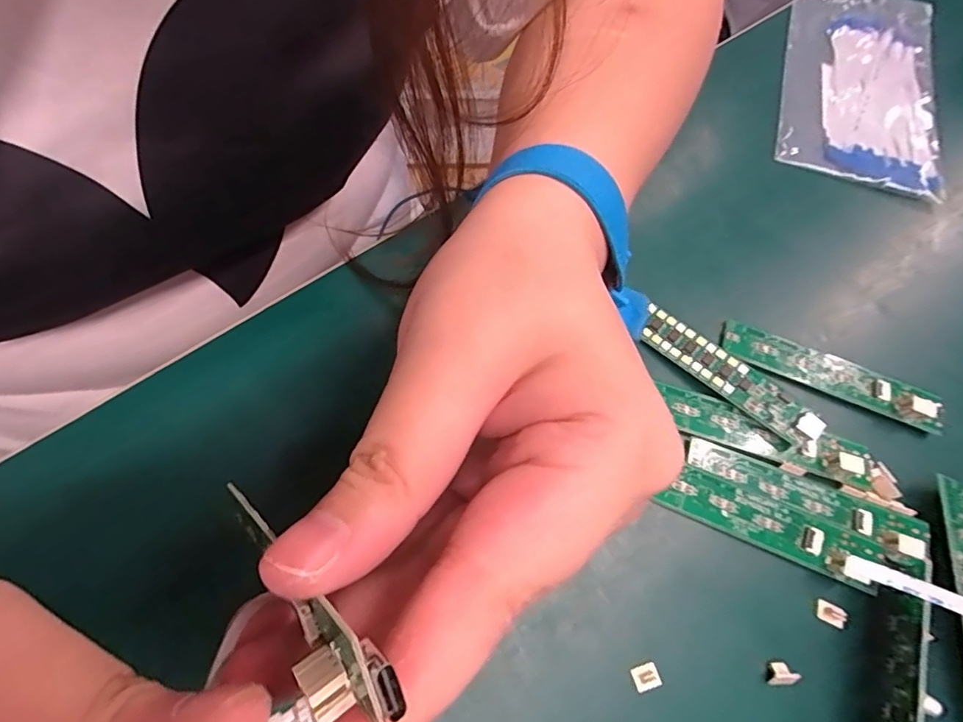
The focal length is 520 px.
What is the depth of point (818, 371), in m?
0.205
